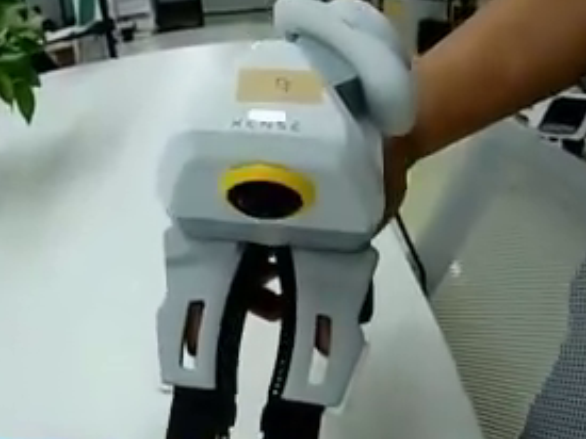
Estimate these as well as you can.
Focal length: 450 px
the point at (501,175) z distance from camera ... 37.0 cm
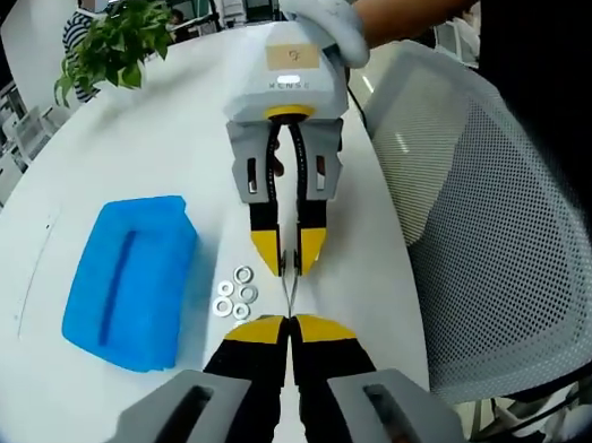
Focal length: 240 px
the point at (205,95) z distance from camera ... 48.8 cm
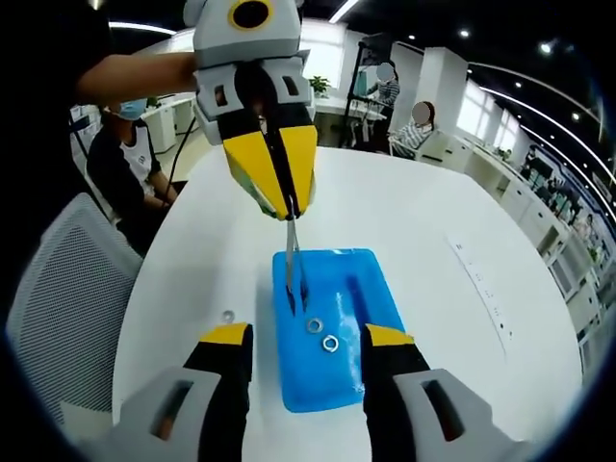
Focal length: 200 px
the point at (306,395) z distance from camera ... 15.8 cm
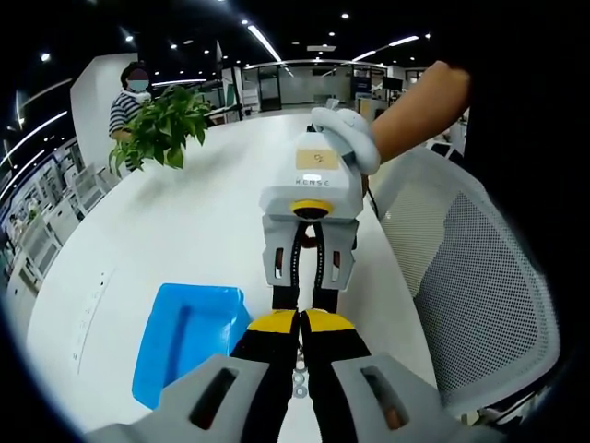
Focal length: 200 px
the container seen at (189,338) z distance from camera ... 19.5 cm
